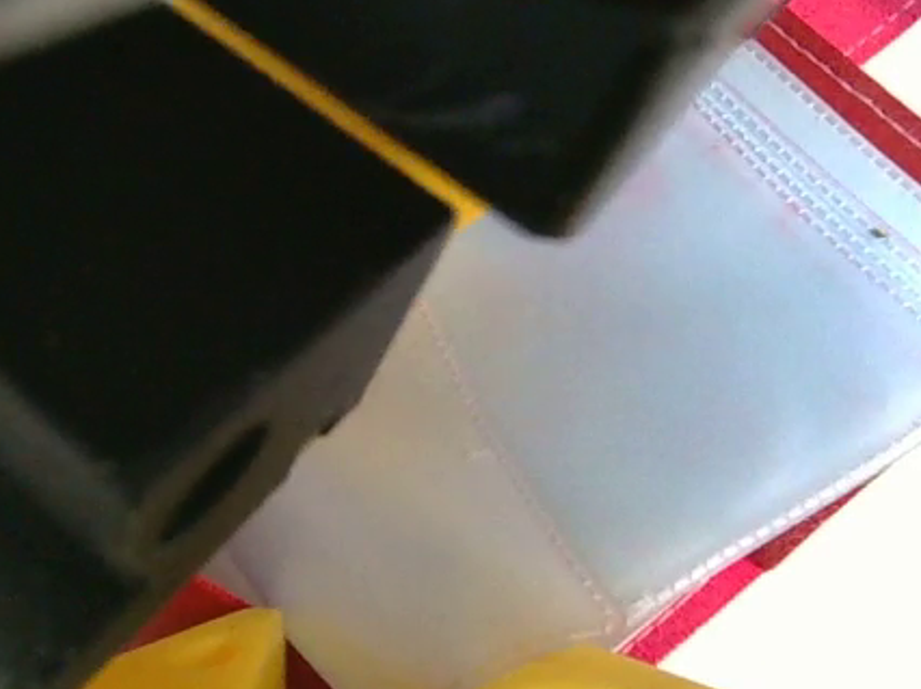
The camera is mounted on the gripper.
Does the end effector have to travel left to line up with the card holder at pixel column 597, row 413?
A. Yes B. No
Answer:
B. No
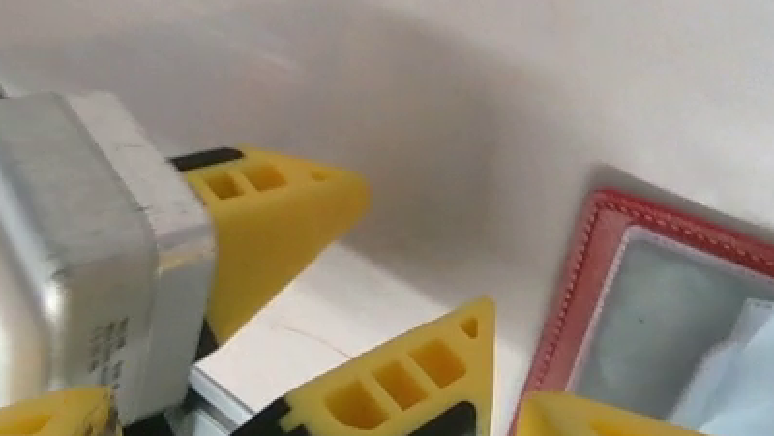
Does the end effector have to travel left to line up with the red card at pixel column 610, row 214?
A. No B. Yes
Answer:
A. No
